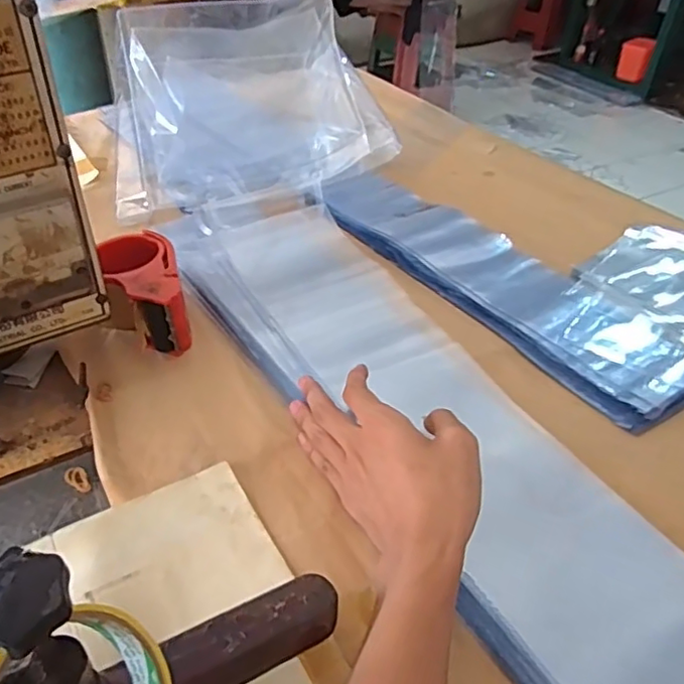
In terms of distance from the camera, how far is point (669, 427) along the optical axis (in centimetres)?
47.7

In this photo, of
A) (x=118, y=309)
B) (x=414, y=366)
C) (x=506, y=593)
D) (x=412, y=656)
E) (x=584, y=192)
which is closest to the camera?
(x=412, y=656)

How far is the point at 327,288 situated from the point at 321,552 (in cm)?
25.1

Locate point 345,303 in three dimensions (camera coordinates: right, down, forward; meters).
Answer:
(0.000, -0.034, 0.541)

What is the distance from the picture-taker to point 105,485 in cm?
40.7

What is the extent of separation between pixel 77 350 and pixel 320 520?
275mm

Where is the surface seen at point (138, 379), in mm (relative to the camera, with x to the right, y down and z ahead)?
(-176, 32, 498)

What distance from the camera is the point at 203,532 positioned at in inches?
15.17

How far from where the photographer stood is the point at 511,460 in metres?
0.420

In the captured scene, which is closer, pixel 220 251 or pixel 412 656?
pixel 412 656

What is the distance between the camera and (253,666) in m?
0.293

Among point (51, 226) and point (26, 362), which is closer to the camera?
point (51, 226)

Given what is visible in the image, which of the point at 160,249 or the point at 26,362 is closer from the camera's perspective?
the point at 26,362

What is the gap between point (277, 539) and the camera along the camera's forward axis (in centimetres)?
38.8

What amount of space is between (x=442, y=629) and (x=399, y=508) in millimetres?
66

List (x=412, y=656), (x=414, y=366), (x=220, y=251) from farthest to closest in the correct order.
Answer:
(x=220, y=251) → (x=414, y=366) → (x=412, y=656)

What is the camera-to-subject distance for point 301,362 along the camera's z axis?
1.612 ft

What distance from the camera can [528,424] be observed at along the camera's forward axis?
45.0cm

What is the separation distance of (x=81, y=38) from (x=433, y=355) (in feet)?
6.380

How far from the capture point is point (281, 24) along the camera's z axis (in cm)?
85.2

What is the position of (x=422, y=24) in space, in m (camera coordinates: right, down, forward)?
(0.291, -1.199, 2.354)

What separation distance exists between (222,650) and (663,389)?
38.0 cm

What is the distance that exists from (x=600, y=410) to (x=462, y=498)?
19.2cm
